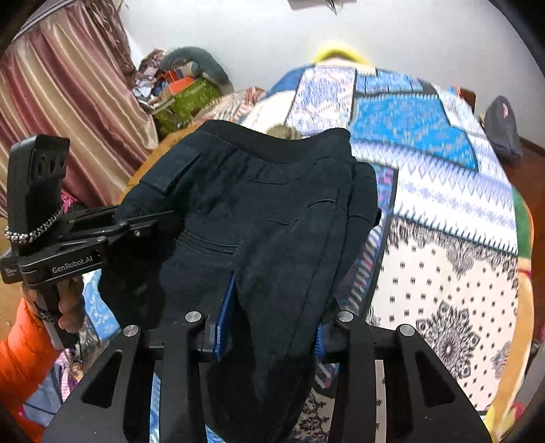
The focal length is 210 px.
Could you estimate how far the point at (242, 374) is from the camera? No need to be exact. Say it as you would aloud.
eight centimetres

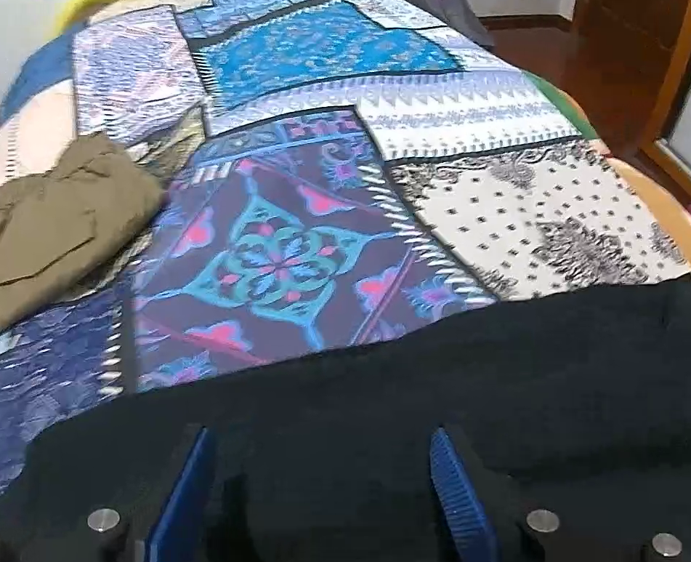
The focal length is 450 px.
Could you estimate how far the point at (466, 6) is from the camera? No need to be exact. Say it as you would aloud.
one hundred forty-four centimetres

